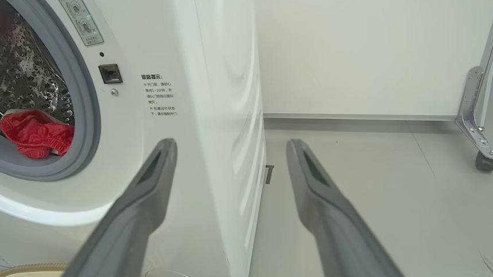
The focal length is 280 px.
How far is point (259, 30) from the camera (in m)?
0.819
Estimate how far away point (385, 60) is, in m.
0.780
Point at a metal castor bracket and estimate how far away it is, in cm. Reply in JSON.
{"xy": [488, 157], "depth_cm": 68.1}
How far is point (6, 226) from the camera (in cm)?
50.5
